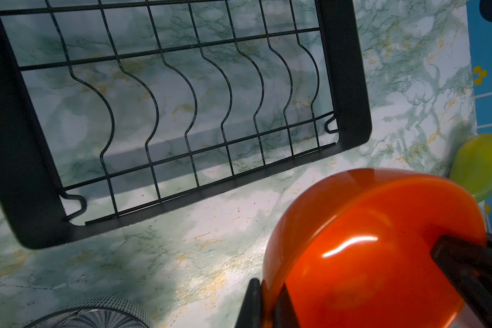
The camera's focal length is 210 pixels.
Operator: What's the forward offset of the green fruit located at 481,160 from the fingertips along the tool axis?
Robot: 0.234 meters from the fingertips.
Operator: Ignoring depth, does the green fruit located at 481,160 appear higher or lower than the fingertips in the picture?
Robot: The green fruit located at 481,160 is higher in the picture.
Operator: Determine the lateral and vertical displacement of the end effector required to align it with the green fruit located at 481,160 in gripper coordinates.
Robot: Move the gripper 0.343 meters to the right and 0.041 meters down.
